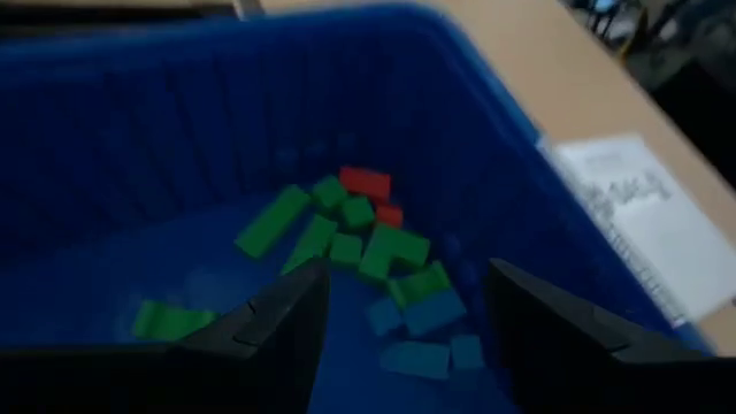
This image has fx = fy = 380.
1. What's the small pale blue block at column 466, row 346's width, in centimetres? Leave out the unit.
2.7
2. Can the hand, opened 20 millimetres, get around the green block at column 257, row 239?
No
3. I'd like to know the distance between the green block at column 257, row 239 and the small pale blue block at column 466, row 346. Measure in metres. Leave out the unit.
0.222
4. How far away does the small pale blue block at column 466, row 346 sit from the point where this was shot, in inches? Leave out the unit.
13.1
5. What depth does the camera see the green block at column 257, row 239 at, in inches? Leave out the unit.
14.6
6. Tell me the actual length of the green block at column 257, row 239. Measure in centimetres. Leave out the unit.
8.8
